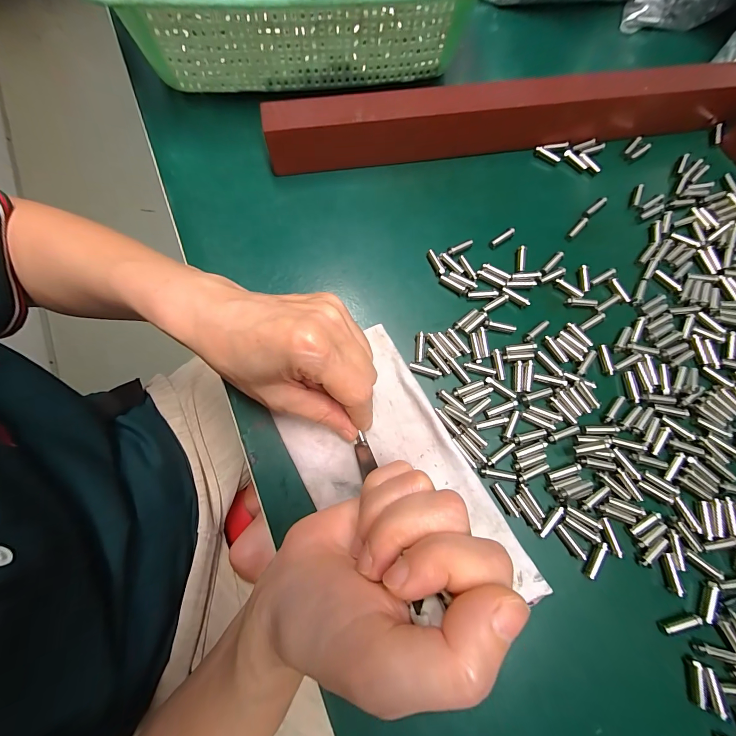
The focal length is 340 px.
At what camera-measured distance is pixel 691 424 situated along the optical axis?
0.690 ft

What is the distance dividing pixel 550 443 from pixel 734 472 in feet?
0.357

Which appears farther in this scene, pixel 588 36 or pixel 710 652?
pixel 588 36

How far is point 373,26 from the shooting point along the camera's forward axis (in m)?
0.240

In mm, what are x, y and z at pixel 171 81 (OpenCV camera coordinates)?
(-152, -222, 260)

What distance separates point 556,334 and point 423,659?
8.00 inches

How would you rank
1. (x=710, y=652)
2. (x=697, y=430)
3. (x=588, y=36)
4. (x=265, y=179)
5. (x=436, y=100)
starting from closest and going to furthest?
(x=710, y=652) → (x=697, y=430) → (x=436, y=100) → (x=265, y=179) → (x=588, y=36)

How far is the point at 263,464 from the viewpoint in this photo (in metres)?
0.202

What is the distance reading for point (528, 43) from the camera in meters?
0.352

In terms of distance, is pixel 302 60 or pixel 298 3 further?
pixel 302 60

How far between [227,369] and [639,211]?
32.0 cm

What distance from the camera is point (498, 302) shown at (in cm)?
23.3

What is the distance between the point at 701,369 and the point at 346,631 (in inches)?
10.55

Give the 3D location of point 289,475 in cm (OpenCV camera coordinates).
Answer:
(-4.6, 6.4, 20.0)

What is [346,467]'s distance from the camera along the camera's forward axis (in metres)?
0.199

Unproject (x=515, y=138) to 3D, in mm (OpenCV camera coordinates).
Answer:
(117, -182, 267)

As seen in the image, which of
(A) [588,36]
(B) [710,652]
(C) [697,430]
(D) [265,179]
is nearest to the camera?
(B) [710,652]

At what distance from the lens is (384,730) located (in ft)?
0.587

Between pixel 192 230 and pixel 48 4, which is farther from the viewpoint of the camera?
pixel 48 4

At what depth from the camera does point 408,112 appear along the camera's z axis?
0.235m

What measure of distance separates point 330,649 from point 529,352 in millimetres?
194

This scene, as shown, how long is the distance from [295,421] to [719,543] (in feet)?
0.827

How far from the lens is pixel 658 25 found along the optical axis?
0.326 meters
